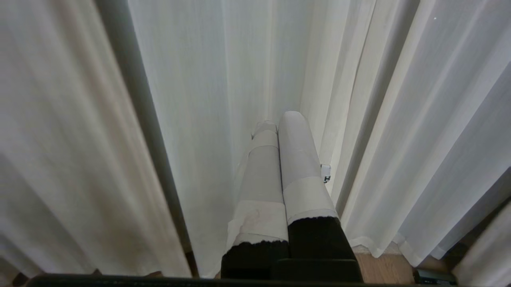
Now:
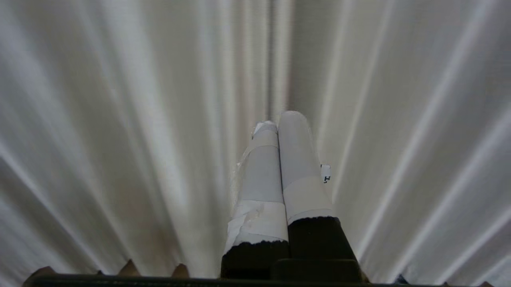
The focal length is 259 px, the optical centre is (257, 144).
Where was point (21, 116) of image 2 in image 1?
[38, 117]
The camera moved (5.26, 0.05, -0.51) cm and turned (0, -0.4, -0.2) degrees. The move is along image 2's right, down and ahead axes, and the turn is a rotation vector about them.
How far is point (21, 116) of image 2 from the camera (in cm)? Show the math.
Match in image 1: (38, 117)
Lens distortion: small
Corrected for the turn = (38, 117) rotated by (0, 0.4, 0.2) degrees = (41, 116)
Disparity in x = 41 - 21 = 20 px
Pixels from centre = 41 - 257 = -216 px
Depth = (focal length · move right - pixels from centre · move ahead) / disparity = (259 · 5.26 - (-216) · (-0.51)) / 20 = (1362.34 - 110.16) / 20 = 1252.18 / 20 = 62.6 cm
